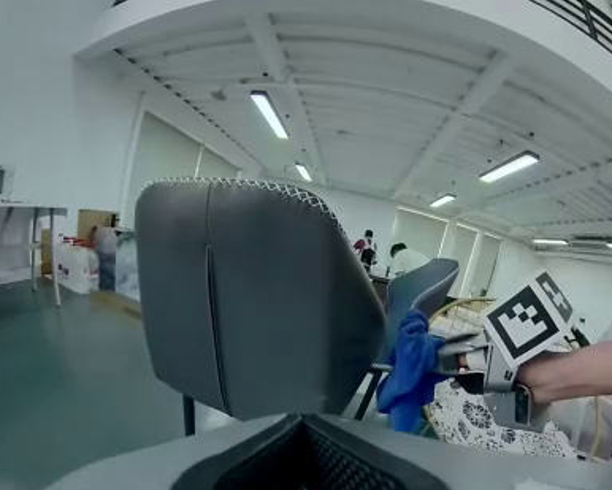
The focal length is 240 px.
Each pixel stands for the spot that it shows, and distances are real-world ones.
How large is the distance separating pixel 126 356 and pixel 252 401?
1.162 metres

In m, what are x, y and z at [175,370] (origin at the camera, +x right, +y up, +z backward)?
(-0.239, -0.218, -0.356)

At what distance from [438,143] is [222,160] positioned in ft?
13.572

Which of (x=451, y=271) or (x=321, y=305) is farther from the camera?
(x=451, y=271)

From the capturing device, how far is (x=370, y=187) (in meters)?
5.291

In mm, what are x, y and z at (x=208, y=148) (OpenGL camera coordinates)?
(-1882, 1967, -4533)

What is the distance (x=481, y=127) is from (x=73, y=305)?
435.7cm

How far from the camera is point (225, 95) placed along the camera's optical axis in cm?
255.6

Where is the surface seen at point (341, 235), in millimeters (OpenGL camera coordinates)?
(36, 10, -241)

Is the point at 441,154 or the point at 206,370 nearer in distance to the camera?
the point at 206,370

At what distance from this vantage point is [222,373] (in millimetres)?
318

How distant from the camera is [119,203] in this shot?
274.4cm

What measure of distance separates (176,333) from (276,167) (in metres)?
5.710

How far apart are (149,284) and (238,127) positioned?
4.649 meters

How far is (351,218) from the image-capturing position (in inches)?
209.57

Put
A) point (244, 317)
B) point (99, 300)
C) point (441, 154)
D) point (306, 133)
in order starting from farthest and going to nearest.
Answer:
point (306, 133) → point (441, 154) → point (99, 300) → point (244, 317)

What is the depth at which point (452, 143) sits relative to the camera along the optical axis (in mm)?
3033

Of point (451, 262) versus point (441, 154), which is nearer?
point (451, 262)

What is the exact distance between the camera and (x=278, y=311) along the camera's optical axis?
263mm

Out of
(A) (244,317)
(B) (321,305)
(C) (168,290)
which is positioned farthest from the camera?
(C) (168,290)

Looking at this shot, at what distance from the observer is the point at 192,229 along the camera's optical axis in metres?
0.274

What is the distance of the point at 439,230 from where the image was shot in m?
5.151

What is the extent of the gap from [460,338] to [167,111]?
4.279 metres
